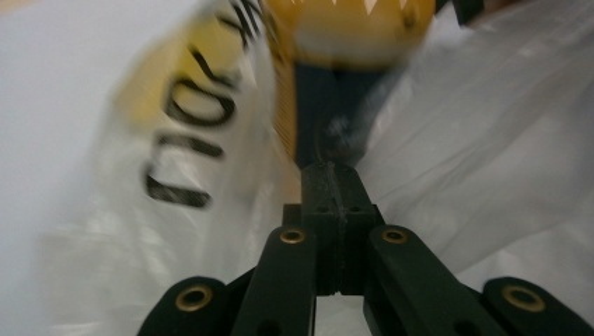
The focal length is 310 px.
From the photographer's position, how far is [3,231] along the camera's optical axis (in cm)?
16.9

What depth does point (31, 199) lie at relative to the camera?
7.13 inches

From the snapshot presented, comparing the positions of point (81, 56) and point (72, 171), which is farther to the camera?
point (81, 56)

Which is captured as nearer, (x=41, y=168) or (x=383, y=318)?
(x=383, y=318)

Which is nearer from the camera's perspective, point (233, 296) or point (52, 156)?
point (233, 296)

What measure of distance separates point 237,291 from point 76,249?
0.153 meters

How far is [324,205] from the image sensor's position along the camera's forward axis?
0.277 feet

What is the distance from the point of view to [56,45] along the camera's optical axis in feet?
0.847

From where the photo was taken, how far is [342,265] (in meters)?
0.080

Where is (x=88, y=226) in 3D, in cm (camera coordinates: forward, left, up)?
(17.6, 12.2, -3.4)

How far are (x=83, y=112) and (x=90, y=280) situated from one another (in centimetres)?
12.7

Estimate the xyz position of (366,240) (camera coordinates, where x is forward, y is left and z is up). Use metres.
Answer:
(0.080, -0.018, -0.019)

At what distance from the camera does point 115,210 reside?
177 mm

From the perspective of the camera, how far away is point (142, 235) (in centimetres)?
16.8

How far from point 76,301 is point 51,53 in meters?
0.212

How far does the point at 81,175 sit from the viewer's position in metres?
0.193

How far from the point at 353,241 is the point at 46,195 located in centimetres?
19.7
